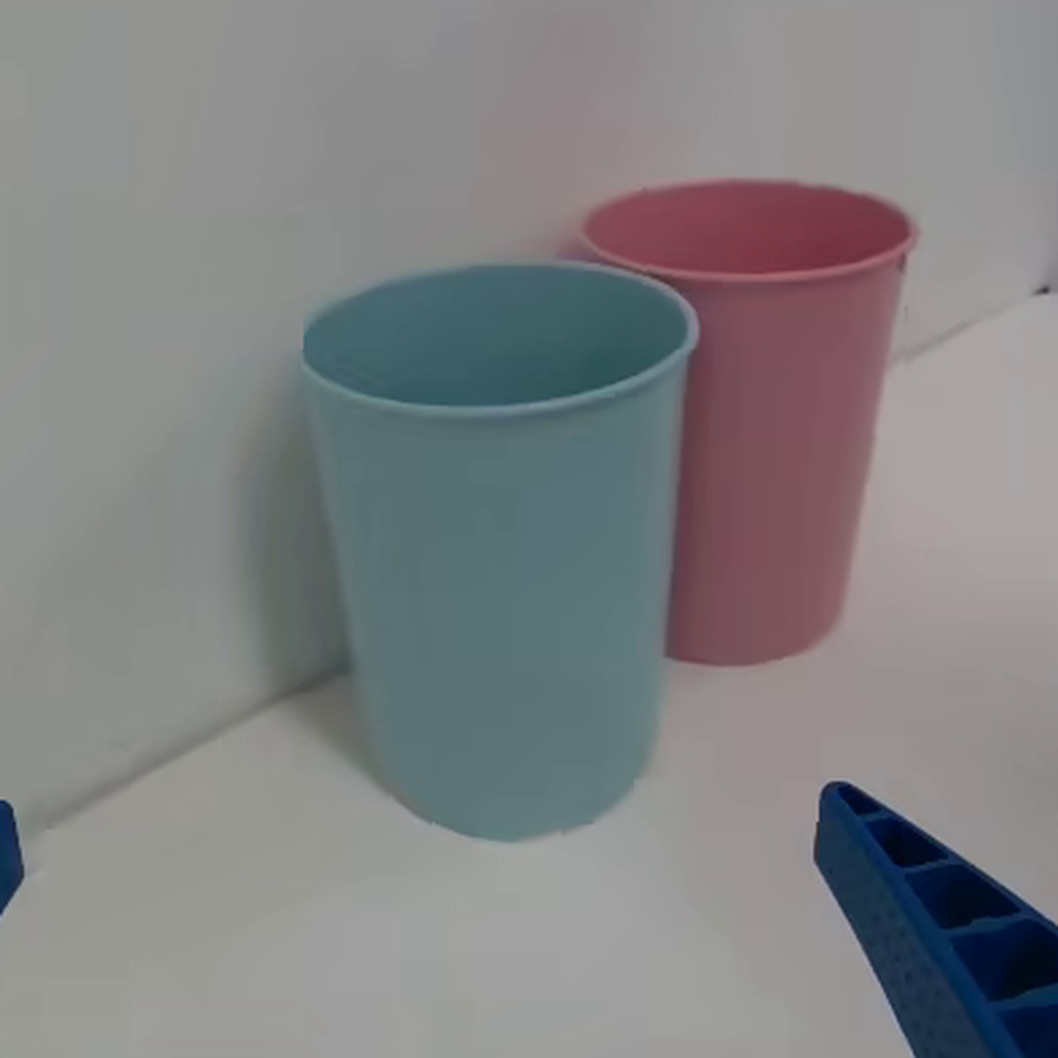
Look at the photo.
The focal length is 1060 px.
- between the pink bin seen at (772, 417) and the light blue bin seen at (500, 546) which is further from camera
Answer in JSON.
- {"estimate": "pink bin"}
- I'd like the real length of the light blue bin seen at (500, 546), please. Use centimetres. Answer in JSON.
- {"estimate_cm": 26.7}
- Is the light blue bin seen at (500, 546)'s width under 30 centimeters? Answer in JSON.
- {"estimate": true}
